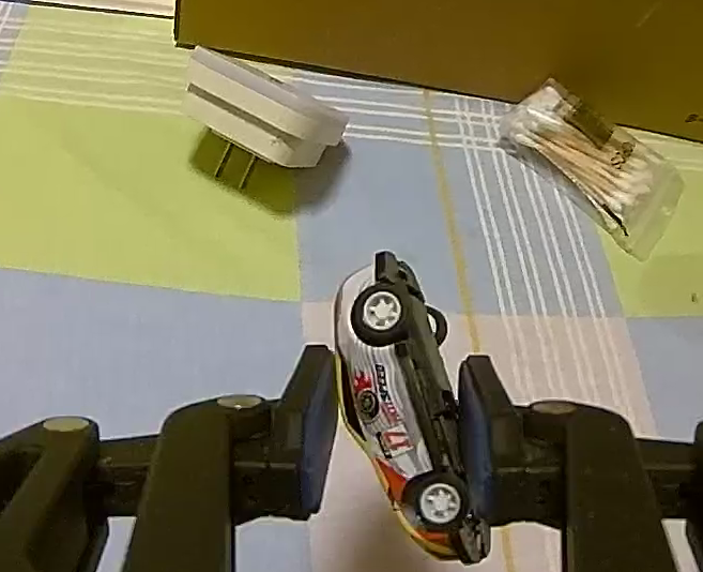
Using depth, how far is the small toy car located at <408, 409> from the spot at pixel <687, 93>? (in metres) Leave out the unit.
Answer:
0.335
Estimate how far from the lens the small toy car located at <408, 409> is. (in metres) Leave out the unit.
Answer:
0.137
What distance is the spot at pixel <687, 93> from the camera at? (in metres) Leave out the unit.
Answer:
0.397
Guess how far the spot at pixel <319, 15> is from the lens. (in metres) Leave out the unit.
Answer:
0.367
